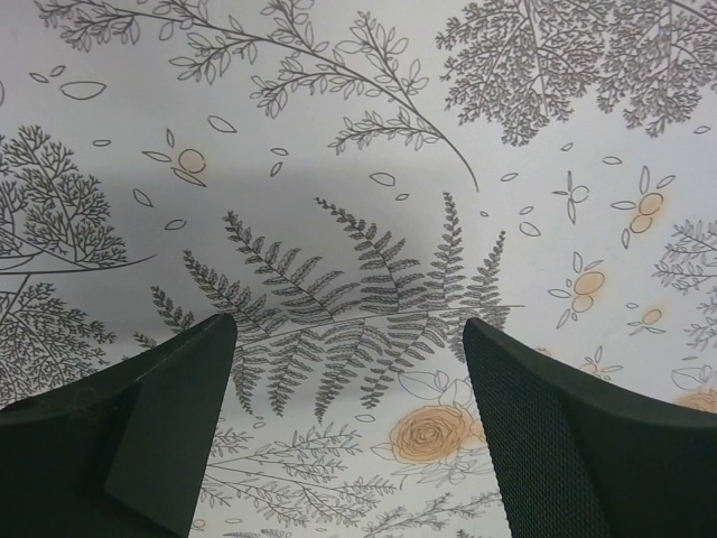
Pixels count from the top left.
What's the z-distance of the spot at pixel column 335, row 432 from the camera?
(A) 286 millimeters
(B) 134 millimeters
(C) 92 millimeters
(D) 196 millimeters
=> D
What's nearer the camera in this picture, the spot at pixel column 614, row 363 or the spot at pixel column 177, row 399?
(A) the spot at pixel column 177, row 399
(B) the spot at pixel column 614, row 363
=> A
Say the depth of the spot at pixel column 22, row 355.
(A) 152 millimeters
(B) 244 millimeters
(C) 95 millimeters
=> A
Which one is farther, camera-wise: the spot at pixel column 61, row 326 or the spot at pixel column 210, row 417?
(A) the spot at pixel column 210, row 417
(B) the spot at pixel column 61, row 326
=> B
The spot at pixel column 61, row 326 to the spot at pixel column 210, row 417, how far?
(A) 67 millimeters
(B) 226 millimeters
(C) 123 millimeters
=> A
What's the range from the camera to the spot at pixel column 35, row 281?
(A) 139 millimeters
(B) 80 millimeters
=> A
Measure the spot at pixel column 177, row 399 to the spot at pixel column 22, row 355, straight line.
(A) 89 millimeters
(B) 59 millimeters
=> A
